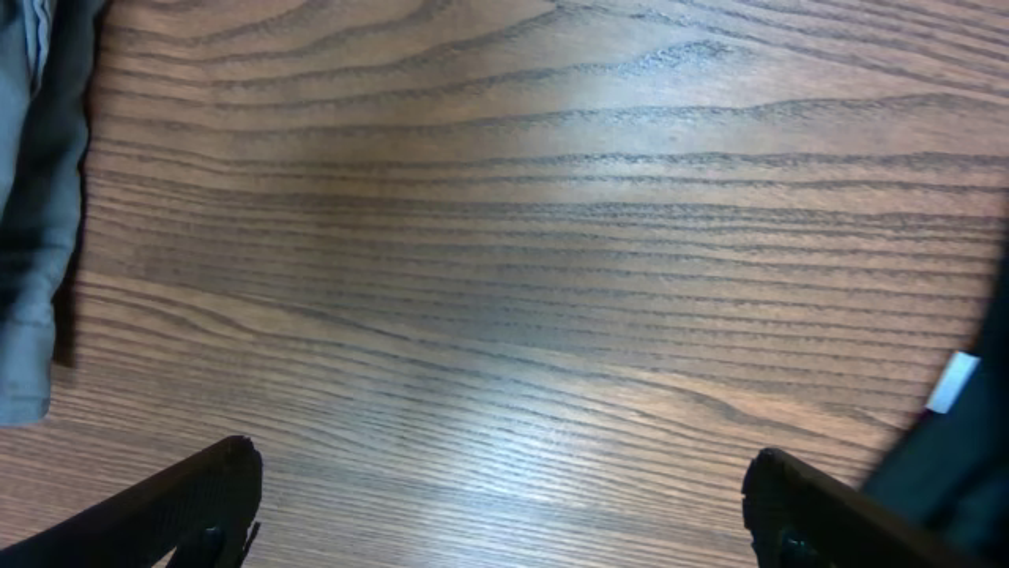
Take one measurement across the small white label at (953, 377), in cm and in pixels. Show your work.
Physical size ≈ 2.6 cm
Edge pixels: (934, 410), (967, 355)
Apparent size = √((967 − 934)² + (410 − 355)²) = 64 px
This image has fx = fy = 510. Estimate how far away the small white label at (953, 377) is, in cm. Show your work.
Distance from the camera = focal length × physical size ÷ apparent size = 510 × 2.6 ÷ 64 = 20.7 cm
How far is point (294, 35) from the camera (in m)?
0.166
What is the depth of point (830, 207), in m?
0.182
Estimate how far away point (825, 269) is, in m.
0.189
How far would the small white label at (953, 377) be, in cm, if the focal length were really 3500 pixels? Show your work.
Distance from the camera = focal length × physical size ÷ apparent size = 3500 × 2.6 ÷ 64 = 142.2 cm
